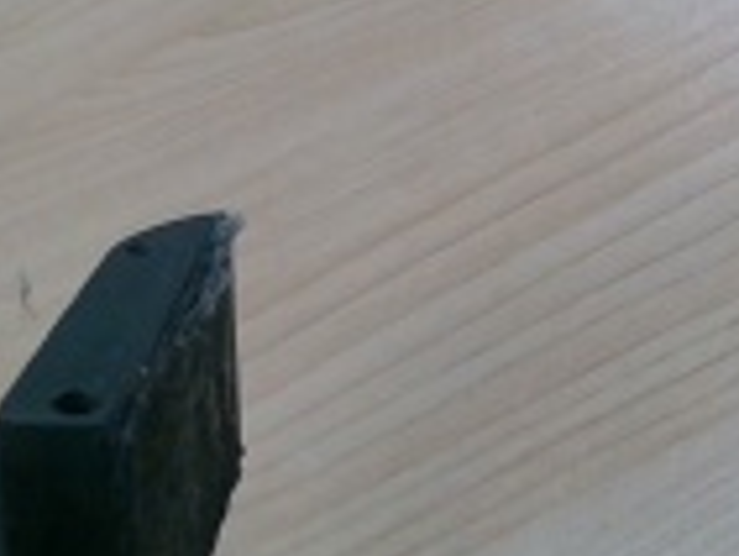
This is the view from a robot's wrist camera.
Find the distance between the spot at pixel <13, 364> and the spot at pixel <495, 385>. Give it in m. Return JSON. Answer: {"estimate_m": 0.114}
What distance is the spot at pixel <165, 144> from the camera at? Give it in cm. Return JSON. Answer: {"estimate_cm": 29.4}
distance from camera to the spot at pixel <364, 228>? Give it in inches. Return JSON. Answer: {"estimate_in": 10.0}
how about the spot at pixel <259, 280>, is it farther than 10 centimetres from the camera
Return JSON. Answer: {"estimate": true}
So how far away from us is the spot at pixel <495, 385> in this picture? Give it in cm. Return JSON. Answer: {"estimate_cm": 22.0}
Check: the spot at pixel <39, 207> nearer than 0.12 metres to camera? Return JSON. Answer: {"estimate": false}
